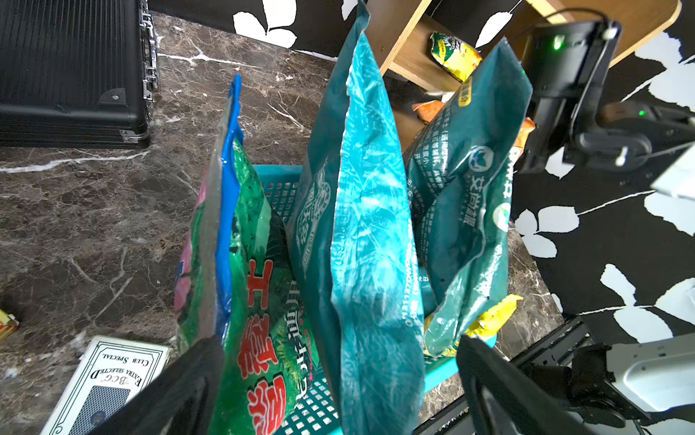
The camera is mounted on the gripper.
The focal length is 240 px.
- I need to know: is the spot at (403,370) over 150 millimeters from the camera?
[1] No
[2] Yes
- 1
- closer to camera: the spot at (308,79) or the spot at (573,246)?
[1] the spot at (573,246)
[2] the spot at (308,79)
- 2
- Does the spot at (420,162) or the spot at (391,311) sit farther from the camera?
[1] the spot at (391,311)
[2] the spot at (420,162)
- 2
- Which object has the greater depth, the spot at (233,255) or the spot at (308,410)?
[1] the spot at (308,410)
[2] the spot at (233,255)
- 1
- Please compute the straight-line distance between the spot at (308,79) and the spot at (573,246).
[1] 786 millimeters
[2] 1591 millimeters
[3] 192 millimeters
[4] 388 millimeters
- 1
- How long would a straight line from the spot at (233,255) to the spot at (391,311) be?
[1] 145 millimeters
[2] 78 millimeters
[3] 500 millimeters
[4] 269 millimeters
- 2
